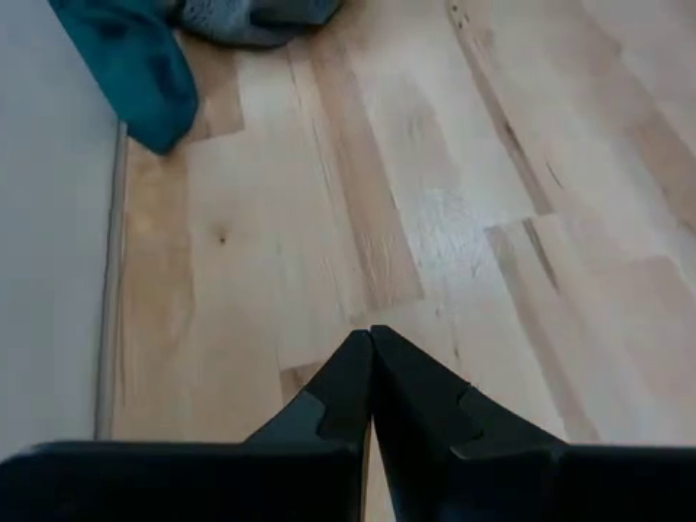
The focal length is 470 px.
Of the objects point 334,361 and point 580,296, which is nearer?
point 334,361

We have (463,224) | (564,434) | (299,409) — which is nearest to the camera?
(299,409)

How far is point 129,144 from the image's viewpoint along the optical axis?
343mm

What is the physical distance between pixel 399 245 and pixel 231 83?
0.638 ft

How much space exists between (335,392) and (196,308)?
22.0 cm

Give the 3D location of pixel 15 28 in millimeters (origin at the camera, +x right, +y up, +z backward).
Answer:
(-174, 122, -239)

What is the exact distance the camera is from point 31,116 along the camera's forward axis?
0.241 meters

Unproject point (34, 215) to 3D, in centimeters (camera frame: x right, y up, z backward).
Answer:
(-15.7, 2.3, -22.9)

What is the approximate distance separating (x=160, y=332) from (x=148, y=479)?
256 mm

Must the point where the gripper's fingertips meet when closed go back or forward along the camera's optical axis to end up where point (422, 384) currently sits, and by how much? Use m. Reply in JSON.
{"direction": "back", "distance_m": 0.035}

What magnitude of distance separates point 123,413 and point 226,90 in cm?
24.1

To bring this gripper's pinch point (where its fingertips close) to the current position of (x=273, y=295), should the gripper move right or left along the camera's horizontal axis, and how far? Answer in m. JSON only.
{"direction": "left", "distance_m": 0.051}

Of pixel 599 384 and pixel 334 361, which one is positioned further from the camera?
pixel 599 384

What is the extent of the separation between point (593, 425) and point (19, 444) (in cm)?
25.3

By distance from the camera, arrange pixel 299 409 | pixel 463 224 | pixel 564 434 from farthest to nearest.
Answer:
1. pixel 463 224
2. pixel 564 434
3. pixel 299 409

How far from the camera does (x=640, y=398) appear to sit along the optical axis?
0.734 ft

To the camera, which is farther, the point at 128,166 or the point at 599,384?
the point at 128,166

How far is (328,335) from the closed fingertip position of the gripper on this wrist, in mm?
149

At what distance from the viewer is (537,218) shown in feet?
0.903

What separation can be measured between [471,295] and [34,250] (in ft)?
0.736

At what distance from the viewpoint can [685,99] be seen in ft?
0.989

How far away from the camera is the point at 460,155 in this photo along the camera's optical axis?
30.2 centimetres

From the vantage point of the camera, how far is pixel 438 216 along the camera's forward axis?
283 millimetres

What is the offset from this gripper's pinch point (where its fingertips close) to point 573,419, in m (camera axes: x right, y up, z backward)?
(0.099, -0.055, -0.113)

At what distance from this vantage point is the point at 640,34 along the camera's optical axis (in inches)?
13.10

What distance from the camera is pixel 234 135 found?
13.16 inches

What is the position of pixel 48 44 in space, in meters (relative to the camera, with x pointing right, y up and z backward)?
(-0.176, 0.128, -0.270)
